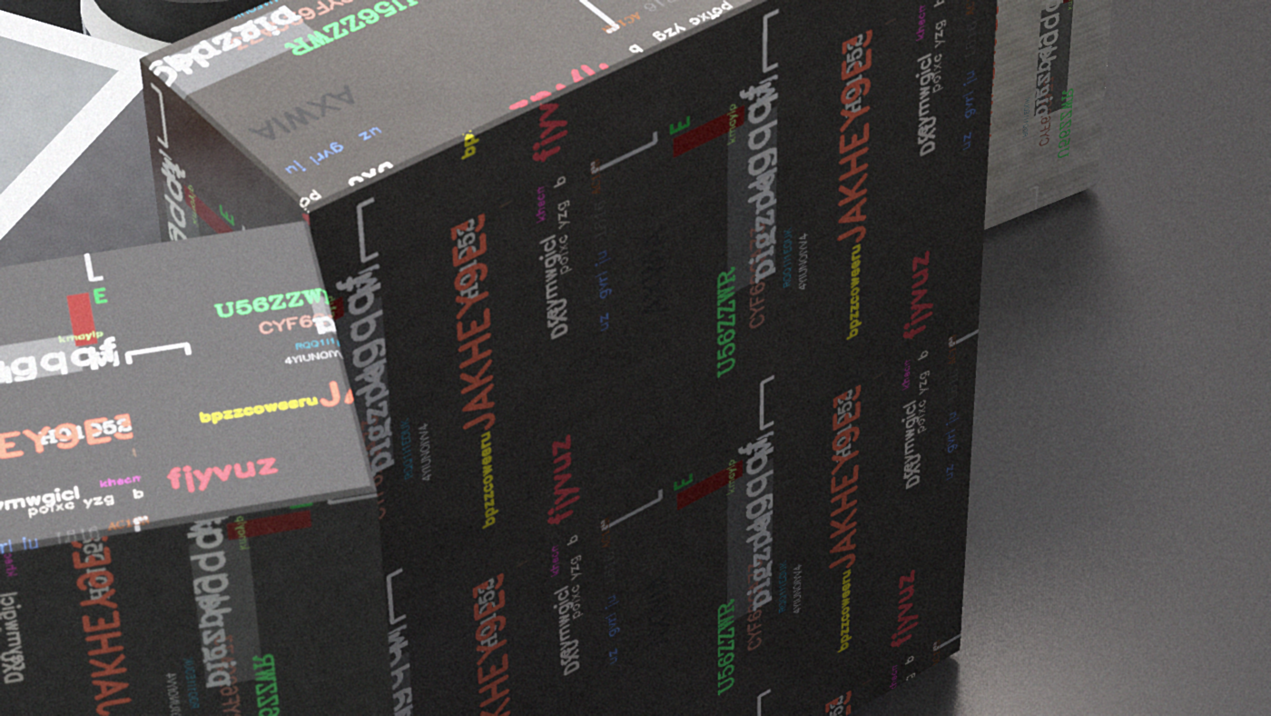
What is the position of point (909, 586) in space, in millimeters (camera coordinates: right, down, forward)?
(59, 50, 839)

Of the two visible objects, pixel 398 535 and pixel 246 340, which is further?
pixel 398 535

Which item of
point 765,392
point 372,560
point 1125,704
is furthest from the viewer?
point 1125,704

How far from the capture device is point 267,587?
2.004 feet

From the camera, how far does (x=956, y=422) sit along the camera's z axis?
2.678 ft

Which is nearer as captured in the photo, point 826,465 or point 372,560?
point 372,560

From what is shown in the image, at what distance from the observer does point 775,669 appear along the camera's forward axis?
0.82 metres

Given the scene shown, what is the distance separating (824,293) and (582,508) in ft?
0.21

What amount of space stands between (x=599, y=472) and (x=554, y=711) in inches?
2.37

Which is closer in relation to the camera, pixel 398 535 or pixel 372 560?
pixel 372 560

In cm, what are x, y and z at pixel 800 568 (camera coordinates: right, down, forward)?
(3.5, 4.4, 80.9)

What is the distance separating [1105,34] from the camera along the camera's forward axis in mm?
958

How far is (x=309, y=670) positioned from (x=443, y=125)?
0.351 feet

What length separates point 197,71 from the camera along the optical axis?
27.18 inches

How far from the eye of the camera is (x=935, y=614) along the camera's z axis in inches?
33.51

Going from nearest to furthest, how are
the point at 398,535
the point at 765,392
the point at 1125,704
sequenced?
1. the point at 398,535
2. the point at 765,392
3. the point at 1125,704

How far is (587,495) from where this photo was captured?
751 mm

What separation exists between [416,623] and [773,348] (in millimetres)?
90

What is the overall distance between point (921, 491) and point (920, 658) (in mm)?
52

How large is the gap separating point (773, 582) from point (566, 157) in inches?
5.72

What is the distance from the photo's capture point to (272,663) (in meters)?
0.62

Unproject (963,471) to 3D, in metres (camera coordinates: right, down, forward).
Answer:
(0.070, 0.024, 0.828)

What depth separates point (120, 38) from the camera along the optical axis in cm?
85.1
